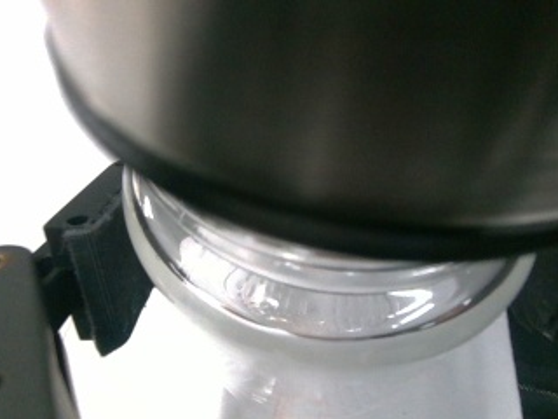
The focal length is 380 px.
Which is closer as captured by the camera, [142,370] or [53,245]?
[53,245]

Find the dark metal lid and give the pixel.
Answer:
(377,112)

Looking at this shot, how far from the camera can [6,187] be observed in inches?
8.29

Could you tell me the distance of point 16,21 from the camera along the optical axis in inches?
11.59

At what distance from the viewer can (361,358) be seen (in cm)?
6.7

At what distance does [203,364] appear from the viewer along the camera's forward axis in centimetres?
16.7

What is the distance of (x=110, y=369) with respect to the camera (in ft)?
0.534

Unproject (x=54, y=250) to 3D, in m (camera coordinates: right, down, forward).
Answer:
(-0.044, 0.008, 0.075)

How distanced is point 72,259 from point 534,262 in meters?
0.095

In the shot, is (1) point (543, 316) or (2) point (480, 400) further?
(2) point (480, 400)

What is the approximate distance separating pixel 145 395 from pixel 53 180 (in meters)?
0.131

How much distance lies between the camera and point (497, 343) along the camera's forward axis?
0.180m

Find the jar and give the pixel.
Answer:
(316, 306)

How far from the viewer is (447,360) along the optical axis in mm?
173

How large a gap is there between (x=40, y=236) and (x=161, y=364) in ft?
0.306

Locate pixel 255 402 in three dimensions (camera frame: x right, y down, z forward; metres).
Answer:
(-0.009, 0.078, 0.153)

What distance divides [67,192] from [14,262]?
159mm

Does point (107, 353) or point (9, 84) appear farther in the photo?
point (9, 84)

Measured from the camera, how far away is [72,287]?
77mm
